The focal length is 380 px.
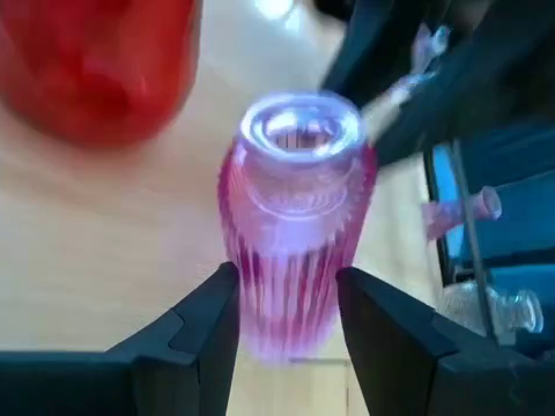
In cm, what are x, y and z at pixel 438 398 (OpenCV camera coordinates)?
(2.5, 3.0, 5.9)

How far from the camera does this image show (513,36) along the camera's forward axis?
11.4 cm

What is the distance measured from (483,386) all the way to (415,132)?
9.1cm

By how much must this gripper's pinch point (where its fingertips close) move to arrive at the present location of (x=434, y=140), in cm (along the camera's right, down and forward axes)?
(4.8, -4.3, 1.7)

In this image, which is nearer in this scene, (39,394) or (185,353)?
(39,394)

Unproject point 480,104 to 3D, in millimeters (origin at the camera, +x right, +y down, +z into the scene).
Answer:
(65, -33, 124)

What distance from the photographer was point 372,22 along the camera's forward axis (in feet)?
0.471

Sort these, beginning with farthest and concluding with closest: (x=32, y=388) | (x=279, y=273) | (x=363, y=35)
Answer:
(x=363, y=35) → (x=279, y=273) → (x=32, y=388)

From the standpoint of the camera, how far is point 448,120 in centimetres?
12.5

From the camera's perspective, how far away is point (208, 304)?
0.076 metres

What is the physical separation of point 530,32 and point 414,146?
43 millimetres

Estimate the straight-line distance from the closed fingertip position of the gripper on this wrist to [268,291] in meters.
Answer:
0.010

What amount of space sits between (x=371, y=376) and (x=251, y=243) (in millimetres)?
48

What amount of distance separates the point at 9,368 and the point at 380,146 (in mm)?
118

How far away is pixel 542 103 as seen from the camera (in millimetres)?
125

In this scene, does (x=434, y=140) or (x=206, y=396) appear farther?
(x=434, y=140)

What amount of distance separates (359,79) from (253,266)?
8.4cm

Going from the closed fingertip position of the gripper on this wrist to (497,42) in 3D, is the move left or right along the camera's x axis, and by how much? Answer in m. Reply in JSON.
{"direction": "right", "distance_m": 0.063}

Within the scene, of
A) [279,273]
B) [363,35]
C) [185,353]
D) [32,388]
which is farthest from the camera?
[363,35]

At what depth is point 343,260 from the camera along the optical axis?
117mm

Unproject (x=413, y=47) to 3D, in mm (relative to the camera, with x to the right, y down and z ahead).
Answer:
(56, -67, 159)

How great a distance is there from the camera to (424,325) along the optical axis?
70 mm

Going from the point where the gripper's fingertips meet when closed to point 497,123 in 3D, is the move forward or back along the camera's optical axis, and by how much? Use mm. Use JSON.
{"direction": "forward", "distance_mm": 19}

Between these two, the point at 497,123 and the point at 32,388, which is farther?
the point at 497,123

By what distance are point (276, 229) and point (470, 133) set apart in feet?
0.244

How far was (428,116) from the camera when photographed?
0.125 metres

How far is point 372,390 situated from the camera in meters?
0.083
